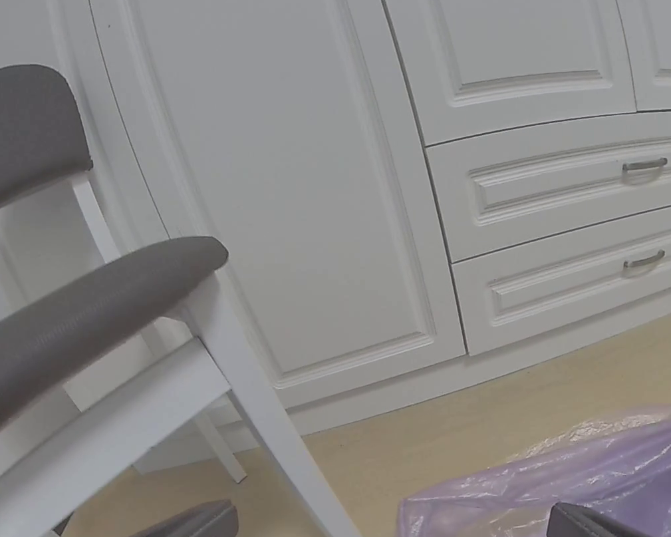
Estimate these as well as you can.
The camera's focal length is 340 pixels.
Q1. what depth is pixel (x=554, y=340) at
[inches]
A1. roughly 22.6 inches

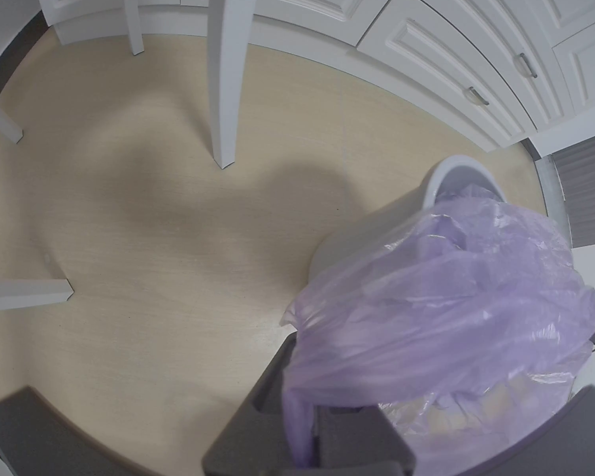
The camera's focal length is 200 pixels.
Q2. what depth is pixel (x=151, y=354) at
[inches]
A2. roughly 9.6 inches

